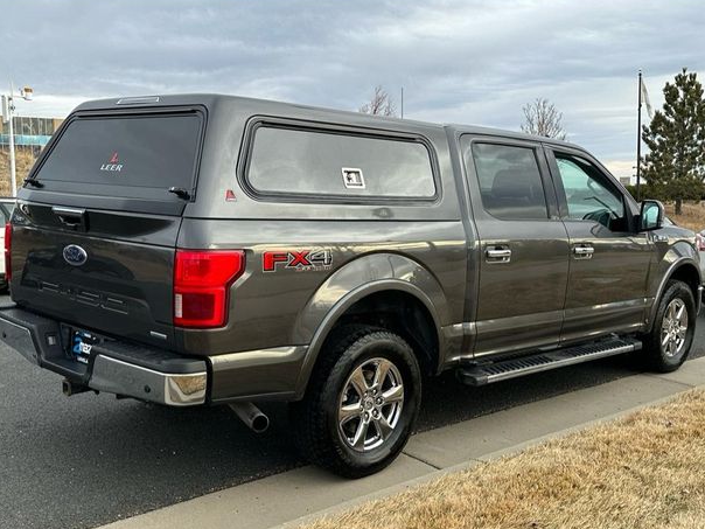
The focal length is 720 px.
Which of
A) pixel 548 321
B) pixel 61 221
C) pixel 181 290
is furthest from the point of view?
pixel 548 321

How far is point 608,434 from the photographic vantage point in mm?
4423

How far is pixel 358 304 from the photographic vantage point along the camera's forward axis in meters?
4.09

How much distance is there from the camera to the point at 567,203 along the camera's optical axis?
537 cm

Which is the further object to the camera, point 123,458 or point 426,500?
point 123,458

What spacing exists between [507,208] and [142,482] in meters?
2.88

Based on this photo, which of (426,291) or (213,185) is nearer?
(213,185)

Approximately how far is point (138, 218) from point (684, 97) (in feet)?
136

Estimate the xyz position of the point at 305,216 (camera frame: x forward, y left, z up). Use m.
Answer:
(3.72, 0.25, 0.25)

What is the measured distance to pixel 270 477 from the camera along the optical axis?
4.05 m

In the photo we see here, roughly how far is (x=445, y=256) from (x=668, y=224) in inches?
135

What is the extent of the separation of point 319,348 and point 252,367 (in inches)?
15.6

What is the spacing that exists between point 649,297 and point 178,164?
423 centimetres

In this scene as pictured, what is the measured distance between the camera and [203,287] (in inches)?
131

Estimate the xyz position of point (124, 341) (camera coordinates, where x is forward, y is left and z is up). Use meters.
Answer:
(3.70, 1.18, -0.40)

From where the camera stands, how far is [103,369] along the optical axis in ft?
11.6

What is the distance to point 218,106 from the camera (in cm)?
358

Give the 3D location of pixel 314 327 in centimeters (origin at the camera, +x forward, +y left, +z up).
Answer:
(370, 20, -33)

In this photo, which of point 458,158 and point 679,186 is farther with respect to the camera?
point 679,186

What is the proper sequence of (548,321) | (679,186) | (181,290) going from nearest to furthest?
(181,290)
(548,321)
(679,186)

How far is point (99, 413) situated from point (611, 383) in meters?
4.16

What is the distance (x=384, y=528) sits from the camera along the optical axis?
3181 mm

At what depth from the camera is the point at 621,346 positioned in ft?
18.9
